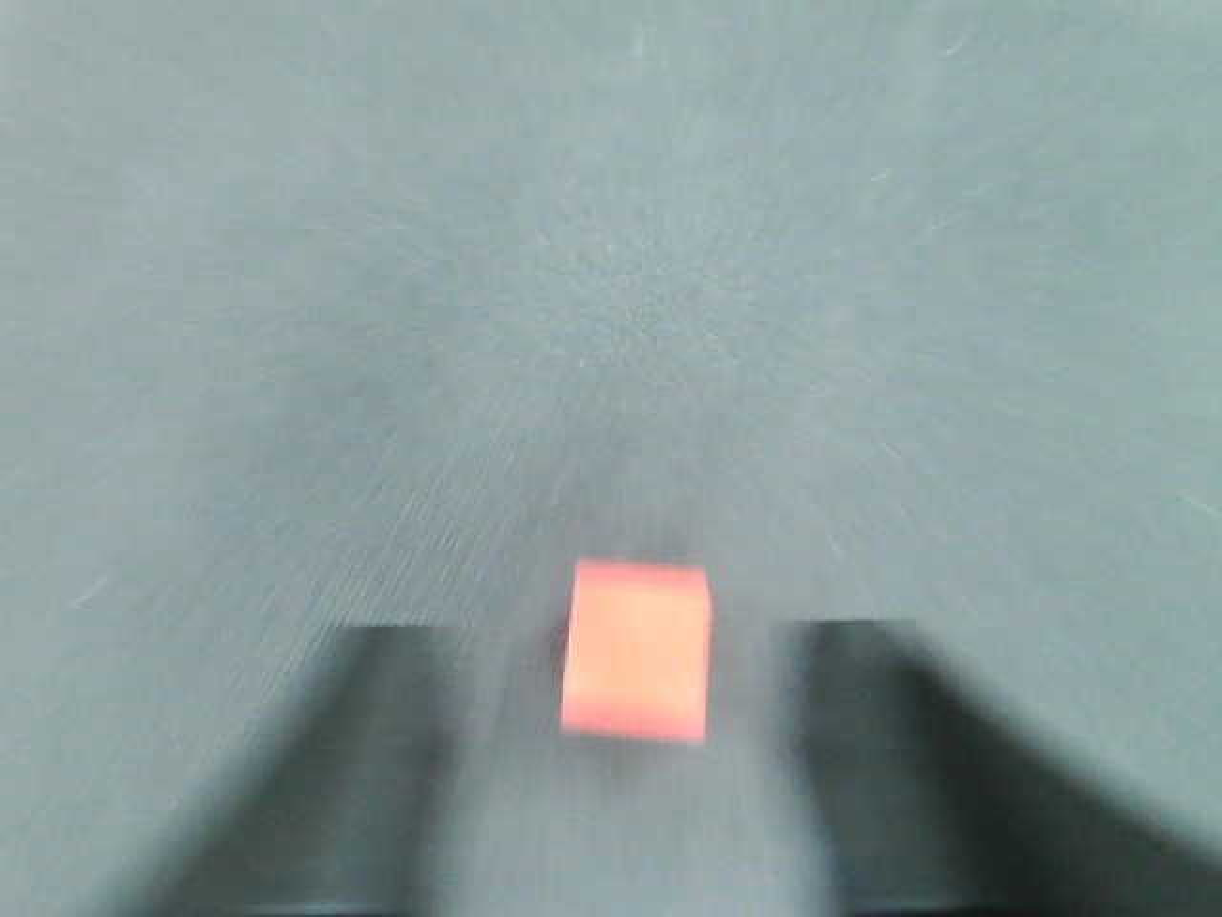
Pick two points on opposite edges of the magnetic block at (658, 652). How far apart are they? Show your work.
Actual size ~ 3.6 cm
Edge pixels: (568, 645), (707, 656)
Size in pixels = sqrt((707 - 568)**2 + (656 - 645)**2) = 139 px
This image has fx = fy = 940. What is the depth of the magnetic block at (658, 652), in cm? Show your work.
Depth = focal length * actual size / size in pixels = 940 * 3.6 / 139 = 24.3 cm
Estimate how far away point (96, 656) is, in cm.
27.3
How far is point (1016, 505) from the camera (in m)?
0.288
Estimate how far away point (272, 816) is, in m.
0.081
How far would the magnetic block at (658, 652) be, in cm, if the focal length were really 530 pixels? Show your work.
Depth = focal length * actual size / size in pixels = 530 * 3.6 / 139 = 13.7 cm
